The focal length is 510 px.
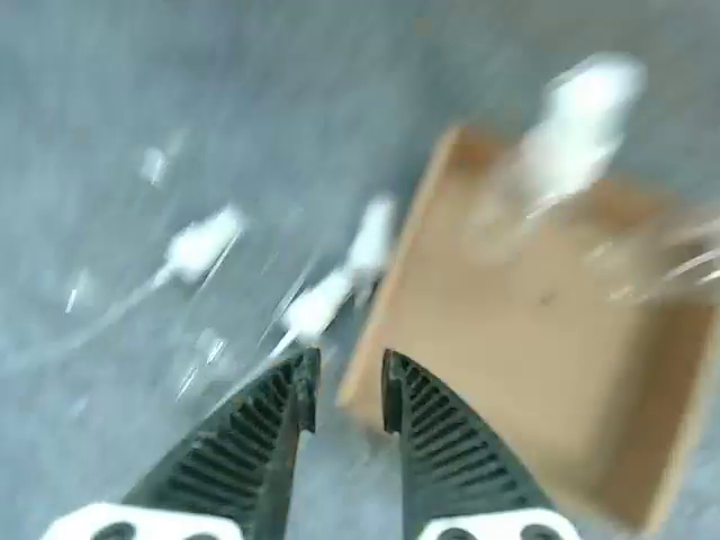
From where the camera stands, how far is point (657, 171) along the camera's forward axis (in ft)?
0.926

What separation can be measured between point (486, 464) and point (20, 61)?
1.160ft

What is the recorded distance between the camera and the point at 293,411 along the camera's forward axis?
10.6 centimetres

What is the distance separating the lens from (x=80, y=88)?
0.300m

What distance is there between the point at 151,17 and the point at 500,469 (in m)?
0.324

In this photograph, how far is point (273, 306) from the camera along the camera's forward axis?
281mm

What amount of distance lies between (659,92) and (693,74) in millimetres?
23

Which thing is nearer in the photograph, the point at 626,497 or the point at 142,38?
the point at 626,497

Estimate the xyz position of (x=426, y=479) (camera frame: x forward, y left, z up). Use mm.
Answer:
(89, -9, -37)

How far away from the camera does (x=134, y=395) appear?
279mm

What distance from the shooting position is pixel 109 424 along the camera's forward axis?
27.8 centimetres

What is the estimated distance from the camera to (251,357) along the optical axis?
0.279 metres

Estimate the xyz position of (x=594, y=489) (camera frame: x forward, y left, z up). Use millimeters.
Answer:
(261, -113, -113)

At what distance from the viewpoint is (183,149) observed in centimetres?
29.3

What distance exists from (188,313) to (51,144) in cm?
13.0

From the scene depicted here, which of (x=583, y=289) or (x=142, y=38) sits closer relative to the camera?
(x=583, y=289)
